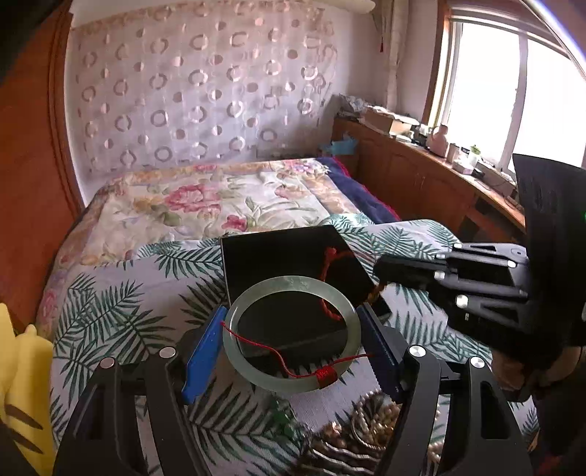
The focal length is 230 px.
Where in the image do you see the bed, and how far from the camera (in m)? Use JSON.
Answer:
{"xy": [121, 293], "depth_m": 0.211}

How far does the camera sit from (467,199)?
977 millimetres

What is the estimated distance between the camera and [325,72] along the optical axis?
1554 mm

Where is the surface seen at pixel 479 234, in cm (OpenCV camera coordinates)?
(105.8, -8.6, 95.2)

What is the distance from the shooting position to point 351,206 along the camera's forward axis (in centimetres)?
98.9

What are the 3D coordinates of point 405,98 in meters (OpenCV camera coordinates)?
(1.024, -1.369, 1.512)

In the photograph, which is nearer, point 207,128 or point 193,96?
point 193,96

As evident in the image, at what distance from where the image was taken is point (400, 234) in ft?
1.175

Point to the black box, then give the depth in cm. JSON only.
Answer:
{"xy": [282, 253], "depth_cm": 23.4}

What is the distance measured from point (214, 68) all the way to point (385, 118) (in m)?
1.389

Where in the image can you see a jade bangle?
(291,335)

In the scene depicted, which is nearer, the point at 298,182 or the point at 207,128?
the point at 298,182

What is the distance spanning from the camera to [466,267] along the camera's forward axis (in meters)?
0.131

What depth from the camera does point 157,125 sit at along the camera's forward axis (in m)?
1.371

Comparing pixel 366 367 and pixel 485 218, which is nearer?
pixel 366 367

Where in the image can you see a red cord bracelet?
(325, 269)

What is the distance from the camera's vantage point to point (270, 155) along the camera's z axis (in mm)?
1965

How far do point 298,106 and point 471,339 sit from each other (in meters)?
2.055

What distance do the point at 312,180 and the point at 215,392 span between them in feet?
3.713

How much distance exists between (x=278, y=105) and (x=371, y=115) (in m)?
0.792

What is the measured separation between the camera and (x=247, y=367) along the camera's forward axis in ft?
0.295
